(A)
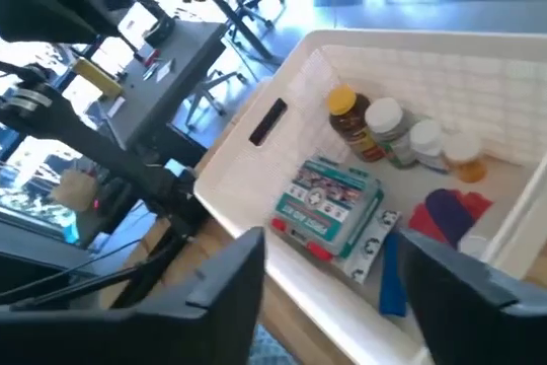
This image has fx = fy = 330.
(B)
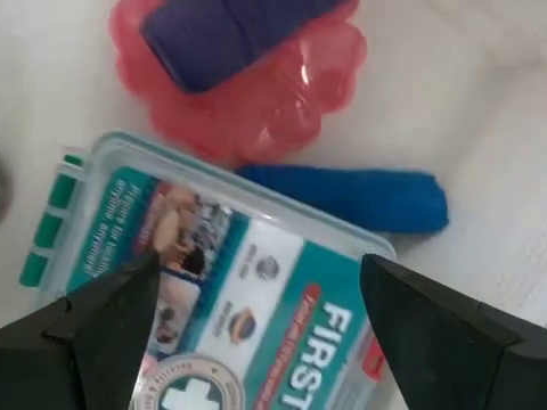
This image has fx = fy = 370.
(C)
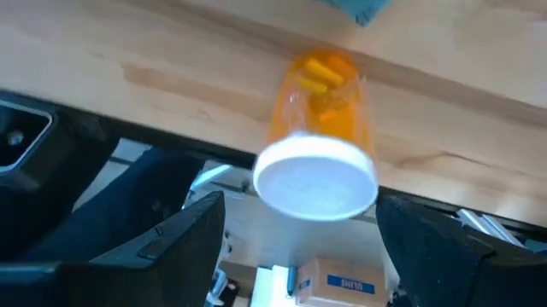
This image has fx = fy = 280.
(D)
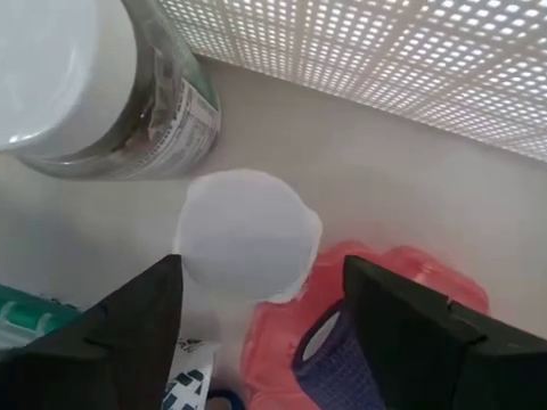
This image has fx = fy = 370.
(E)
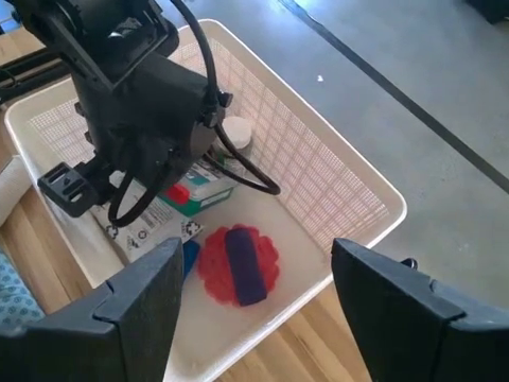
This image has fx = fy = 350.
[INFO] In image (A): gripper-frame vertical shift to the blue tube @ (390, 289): Down 22.3cm.
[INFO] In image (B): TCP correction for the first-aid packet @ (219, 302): Left 1.4cm, then down 1.5cm.
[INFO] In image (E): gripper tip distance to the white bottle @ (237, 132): 42.1cm.
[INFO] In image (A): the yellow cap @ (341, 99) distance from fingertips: 41.9cm.
